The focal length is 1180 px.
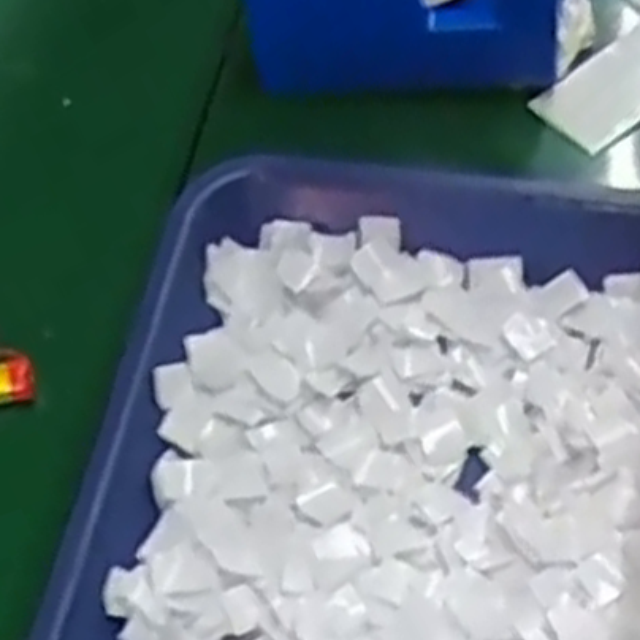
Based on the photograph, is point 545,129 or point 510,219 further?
point 545,129

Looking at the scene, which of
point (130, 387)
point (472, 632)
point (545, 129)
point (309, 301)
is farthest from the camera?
point (545, 129)

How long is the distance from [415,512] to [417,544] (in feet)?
0.04

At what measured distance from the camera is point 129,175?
0.96 m

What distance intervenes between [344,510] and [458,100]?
0.22 meters

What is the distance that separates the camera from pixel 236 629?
0.38 metres

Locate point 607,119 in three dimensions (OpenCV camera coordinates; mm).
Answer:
(186, -129, 776)

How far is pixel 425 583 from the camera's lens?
38.9cm

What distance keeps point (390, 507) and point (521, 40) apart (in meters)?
0.21

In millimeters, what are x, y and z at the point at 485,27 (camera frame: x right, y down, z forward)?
(69, -122, 500)

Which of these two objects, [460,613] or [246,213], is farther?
[246,213]

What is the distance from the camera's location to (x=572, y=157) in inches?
20.92

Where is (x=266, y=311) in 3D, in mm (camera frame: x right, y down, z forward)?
(-21, -3, 465)

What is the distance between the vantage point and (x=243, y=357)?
0.44 m

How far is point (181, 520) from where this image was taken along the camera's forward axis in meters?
0.40

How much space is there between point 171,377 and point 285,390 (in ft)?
0.14

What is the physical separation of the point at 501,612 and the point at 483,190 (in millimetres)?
171

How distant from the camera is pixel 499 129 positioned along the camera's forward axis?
53.5 cm

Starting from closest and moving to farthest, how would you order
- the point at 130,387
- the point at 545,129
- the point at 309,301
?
the point at 130,387 → the point at 309,301 → the point at 545,129

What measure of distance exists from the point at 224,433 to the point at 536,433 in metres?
0.11

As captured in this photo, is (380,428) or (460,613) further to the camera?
(380,428)

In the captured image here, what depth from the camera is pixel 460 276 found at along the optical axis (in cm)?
47.1

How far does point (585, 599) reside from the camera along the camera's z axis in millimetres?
389
